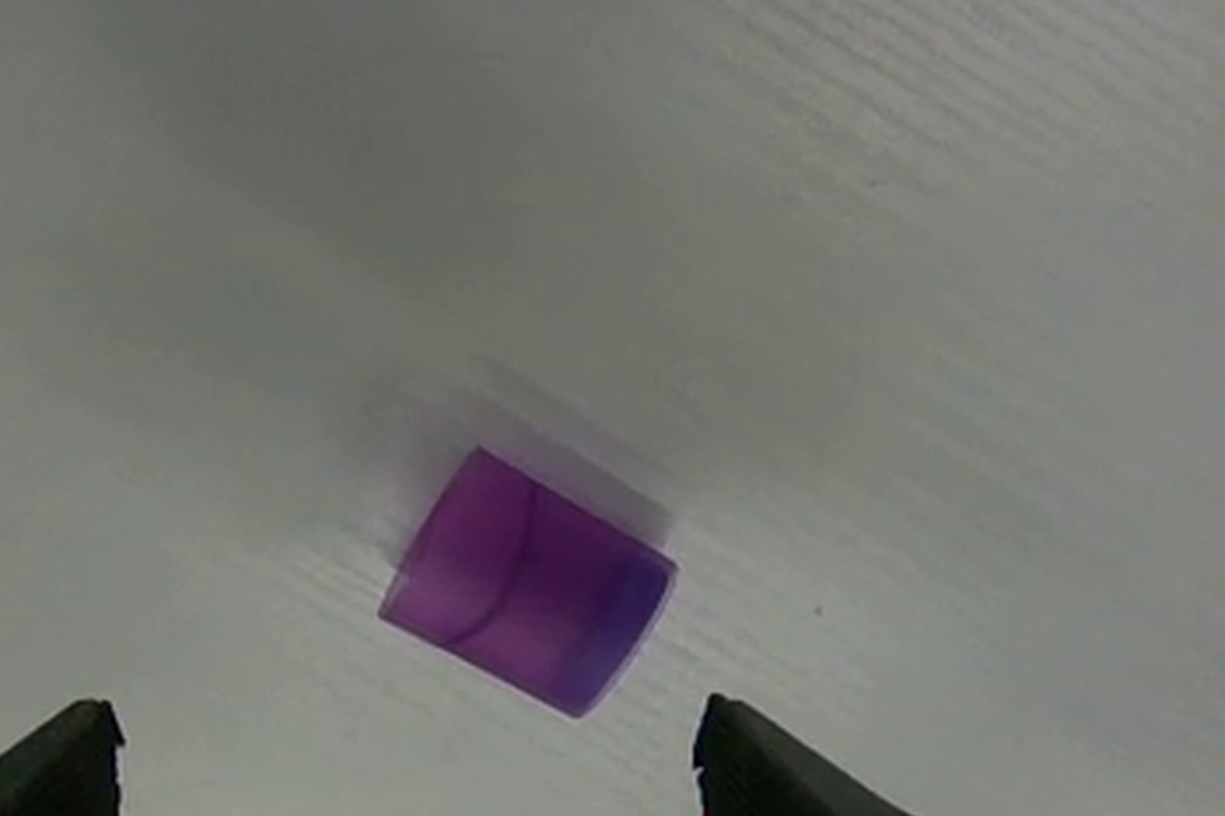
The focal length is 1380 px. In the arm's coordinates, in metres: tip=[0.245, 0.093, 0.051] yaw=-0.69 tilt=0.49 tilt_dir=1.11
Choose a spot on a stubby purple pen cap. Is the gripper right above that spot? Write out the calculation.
Stubby purple pen cap: at (519, 583)
Going straight down, the gripper lands at: (437, 614)
Error right in the image ≈ 0.010 m
Error up in the image ≈ 0.005 m
Image right, in the arm's axes = (cos(yaw), sin(yaw)) = (cos(-0.69), sin(-0.69)) = (0.771, -0.637)
Image up, in the arm's axes = (-sin(yaw), cos(yaw)) = (0.637, 0.771)
Move = error right × image right + error up × image up = 0.010 × (0.771, -0.637) + 0.005 × (0.637, 0.771) = (0.011, -0.003) m
Target = tip + move = (0.245, 0.093) + (0.011, -0.003) = (0.256, 0.090) m
Length of the move = √(0.011² + (-0.003)²) = 0.011 m
Lined up (within 0.02 m)? 0.011 < 0.02, so yes
